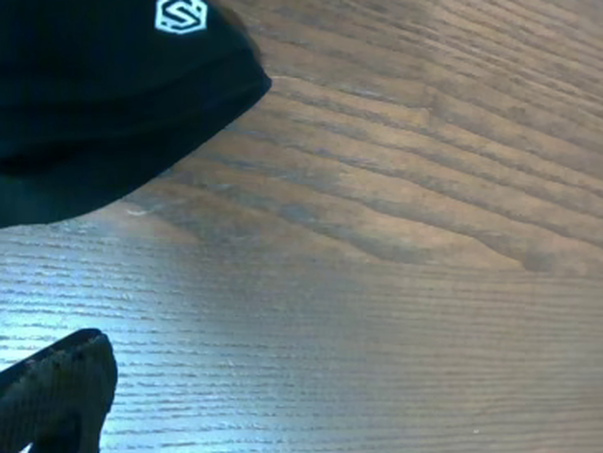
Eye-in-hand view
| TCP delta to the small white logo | 6.7cm to the left, 3.9cm up, 12.4cm forward |
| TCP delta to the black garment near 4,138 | 11.1cm to the left, 0.8cm up, 7.9cm forward |
